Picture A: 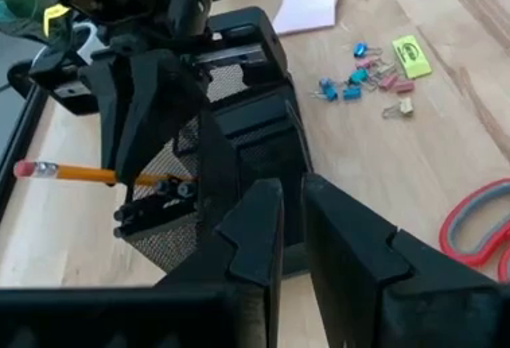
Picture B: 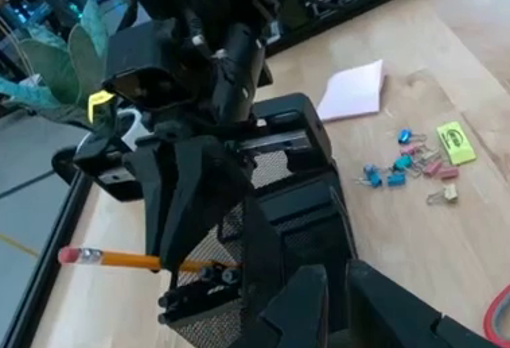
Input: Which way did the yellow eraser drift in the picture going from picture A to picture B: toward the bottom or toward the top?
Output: toward the bottom
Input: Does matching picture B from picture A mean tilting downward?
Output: no
